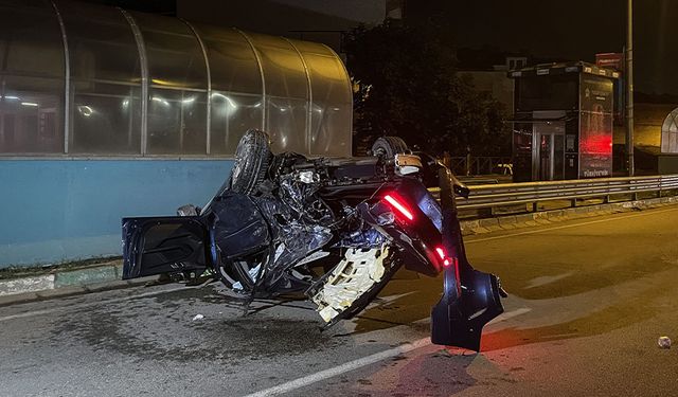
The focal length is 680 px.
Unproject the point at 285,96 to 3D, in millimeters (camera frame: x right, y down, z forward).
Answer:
(-952, -1810, 12172)

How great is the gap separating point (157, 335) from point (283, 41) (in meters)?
7.49

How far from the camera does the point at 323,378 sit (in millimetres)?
5270

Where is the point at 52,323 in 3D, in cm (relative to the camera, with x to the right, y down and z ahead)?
(-294, 128, 700)

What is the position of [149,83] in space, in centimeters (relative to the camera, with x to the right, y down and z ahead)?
(-287, -175, 1037)

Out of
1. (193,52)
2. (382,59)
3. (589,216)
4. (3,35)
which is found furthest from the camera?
(382,59)

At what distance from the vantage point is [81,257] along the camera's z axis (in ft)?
32.0

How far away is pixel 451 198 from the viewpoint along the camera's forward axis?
244 inches

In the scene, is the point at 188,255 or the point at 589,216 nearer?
the point at 188,255

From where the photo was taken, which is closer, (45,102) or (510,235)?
(45,102)

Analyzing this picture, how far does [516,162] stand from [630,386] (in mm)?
18281

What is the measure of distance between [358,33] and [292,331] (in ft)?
71.5

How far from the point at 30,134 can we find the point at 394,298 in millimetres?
5319

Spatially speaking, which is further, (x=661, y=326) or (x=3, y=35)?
(x=3, y=35)

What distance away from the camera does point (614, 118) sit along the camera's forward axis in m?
23.6

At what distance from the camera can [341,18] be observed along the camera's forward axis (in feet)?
90.6

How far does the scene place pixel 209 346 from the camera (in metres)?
6.16

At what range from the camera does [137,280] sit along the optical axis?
30.6 ft

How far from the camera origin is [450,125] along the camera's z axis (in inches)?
1063

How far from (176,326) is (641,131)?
38611 millimetres

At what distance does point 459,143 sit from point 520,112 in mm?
5352

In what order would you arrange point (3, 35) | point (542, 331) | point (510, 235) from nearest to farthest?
point (542, 331) → point (3, 35) → point (510, 235)

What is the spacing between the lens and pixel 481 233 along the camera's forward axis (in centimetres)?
1443
